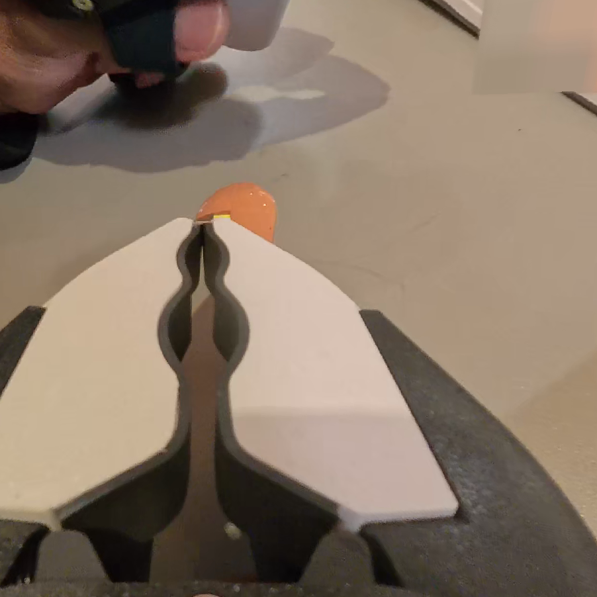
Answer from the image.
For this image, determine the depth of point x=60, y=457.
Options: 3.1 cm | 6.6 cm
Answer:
6.6 cm
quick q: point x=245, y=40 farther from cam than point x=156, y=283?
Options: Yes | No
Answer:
Yes
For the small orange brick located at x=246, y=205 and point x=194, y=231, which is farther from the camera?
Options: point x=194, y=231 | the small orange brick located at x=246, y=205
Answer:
the small orange brick located at x=246, y=205
